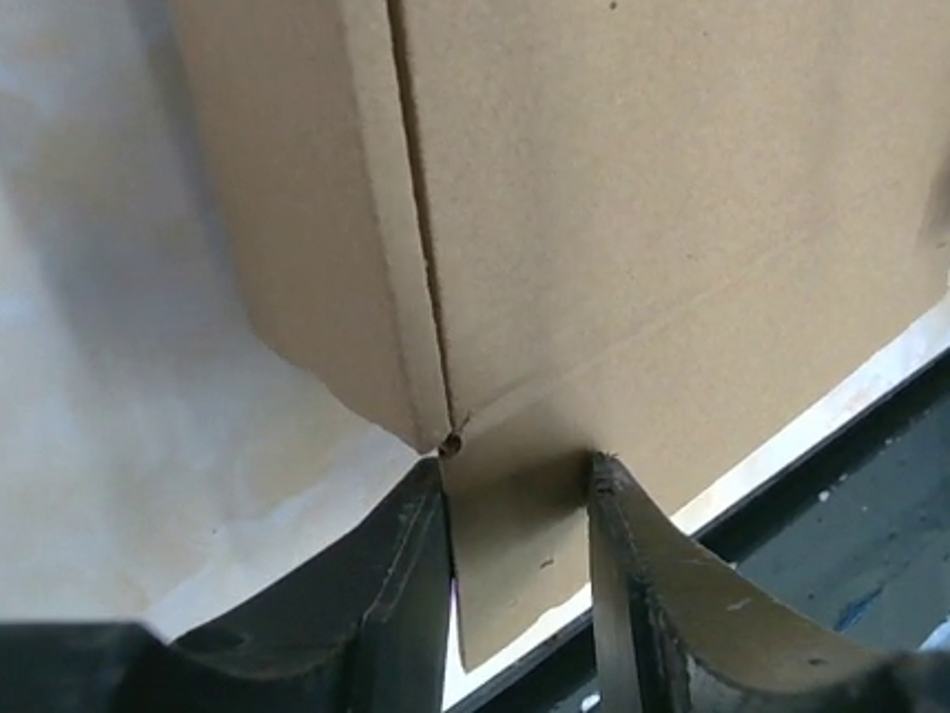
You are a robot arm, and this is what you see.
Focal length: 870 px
Please report the distance between the fingertips and the plain brown thin cardboard box located at (587,122).
[A] 0.062 meters [B] 0.038 meters [C] 0.100 meters [D] 0.024 meters
=> [A] 0.062 meters
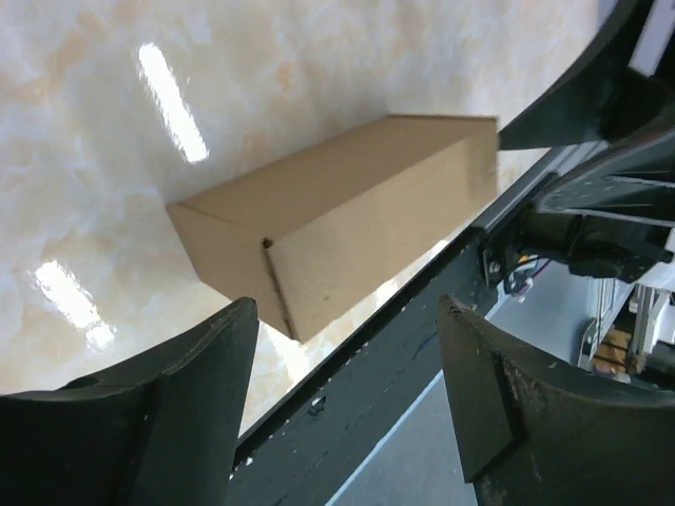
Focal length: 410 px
Please report the distance between the fingertips and the plain brown thin cardboard box located at (303,236).
[A] 0.041 meters [B] 0.134 meters [C] 0.074 meters [D] 0.244 meters
=> [A] 0.041 meters
